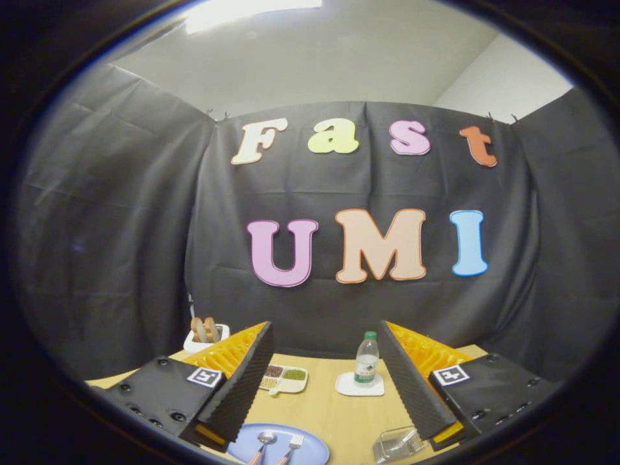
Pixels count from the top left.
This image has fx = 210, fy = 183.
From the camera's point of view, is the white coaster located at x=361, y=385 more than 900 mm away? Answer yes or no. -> No.
